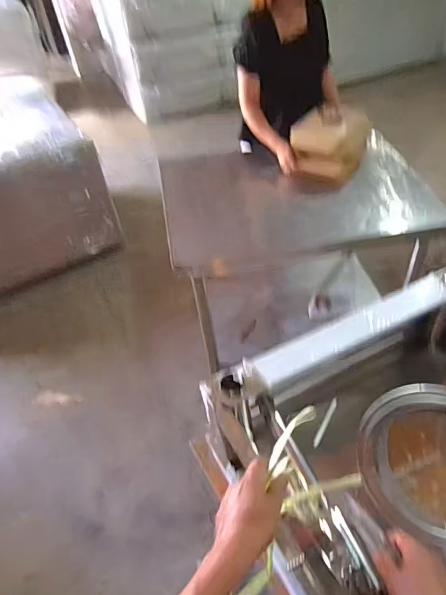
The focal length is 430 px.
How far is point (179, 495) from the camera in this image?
5.309ft

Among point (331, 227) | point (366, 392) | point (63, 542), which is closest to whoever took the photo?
point (366, 392)

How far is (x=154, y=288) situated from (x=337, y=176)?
1.44 meters

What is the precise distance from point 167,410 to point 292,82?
147.9 centimetres

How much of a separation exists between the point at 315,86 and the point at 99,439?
175.0 cm

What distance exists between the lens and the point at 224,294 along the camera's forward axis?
2.25 m

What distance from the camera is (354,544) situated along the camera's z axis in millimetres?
609

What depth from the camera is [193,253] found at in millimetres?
2147

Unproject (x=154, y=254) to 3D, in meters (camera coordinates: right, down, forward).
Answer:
(-0.396, -0.246, 2.728)

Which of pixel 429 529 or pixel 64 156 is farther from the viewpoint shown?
pixel 64 156

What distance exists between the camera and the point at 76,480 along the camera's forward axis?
169.7cm

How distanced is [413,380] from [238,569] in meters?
0.72

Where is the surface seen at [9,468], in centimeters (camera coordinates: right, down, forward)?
(-86.0, 70.6, 179.9)

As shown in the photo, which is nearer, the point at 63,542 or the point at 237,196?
the point at 63,542

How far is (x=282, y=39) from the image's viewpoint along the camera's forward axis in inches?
68.62

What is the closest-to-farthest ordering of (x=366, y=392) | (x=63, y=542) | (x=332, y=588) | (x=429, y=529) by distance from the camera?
(x=332, y=588) → (x=429, y=529) → (x=366, y=392) → (x=63, y=542)

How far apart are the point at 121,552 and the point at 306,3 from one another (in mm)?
2124

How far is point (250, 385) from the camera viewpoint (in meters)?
0.80

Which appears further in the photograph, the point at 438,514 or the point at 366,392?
the point at 366,392

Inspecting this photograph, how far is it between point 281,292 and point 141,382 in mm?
842

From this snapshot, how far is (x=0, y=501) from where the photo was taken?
1.68 metres

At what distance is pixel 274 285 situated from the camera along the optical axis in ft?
7.47

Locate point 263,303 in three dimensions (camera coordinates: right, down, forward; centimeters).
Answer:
(22.6, 3.8, 227.0)
